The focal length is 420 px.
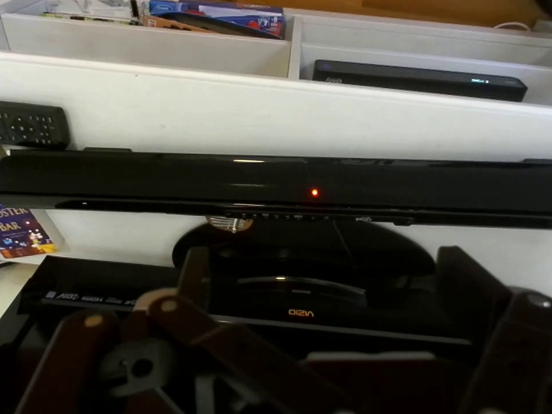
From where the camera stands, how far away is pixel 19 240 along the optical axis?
0.624 m

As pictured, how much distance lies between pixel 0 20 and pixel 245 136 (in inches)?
23.25

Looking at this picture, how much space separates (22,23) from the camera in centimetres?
76.1

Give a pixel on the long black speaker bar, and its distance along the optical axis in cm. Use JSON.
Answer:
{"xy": [173, 178], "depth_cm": 50.5}

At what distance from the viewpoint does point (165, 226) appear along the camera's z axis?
2.088ft

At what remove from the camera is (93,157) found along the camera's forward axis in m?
0.516

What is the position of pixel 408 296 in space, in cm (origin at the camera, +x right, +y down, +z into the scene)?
(18.7, 12.8, 61.4)

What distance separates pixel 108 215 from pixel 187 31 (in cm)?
37.3

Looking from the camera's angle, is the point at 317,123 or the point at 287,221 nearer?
the point at 317,123

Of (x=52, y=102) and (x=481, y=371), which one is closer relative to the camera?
(x=481, y=371)

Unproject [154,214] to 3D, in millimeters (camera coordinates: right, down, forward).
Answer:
(-183, 12, 622)

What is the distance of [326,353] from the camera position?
1.775 feet

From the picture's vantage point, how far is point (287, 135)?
20.78 inches

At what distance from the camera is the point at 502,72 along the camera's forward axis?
75.4cm

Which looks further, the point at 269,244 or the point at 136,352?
the point at 269,244

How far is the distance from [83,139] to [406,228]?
459 mm

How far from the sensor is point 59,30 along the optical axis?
2.515 ft

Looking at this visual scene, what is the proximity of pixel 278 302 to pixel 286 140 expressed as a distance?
0.232 meters
